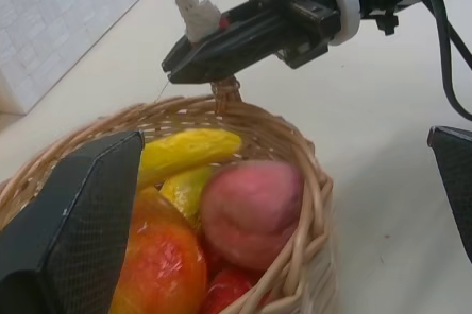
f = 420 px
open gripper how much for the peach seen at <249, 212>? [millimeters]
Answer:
56 millimeters
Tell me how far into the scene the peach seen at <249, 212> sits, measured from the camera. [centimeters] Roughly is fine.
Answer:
22 centimeters
